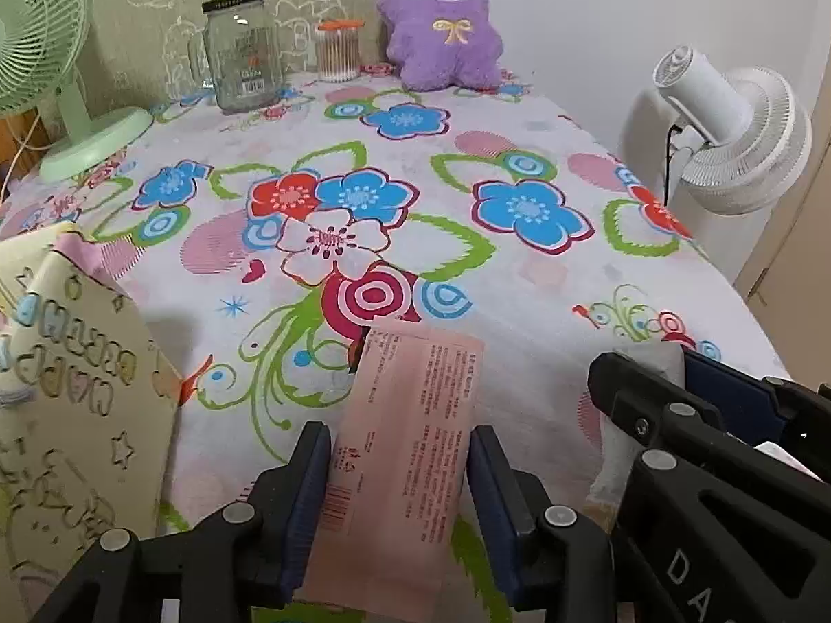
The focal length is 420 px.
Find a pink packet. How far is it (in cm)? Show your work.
Position in the image: (400, 447)
Edges: (332, 454), (461, 486)
Apparent span = √((461 − 332)² + (486 − 454)²) = 133 px
True span ≈ 3.8 cm
Depth = focal length × true span ÷ apparent span = 420 × 3.8 ÷ 133 = 12.0 cm
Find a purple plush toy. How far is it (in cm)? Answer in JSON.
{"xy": [434, 7], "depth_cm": 37.7}
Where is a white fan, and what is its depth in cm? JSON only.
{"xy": [740, 154], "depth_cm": 43.6}
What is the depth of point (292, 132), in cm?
36.1
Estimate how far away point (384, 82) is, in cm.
45.2
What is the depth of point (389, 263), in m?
0.229
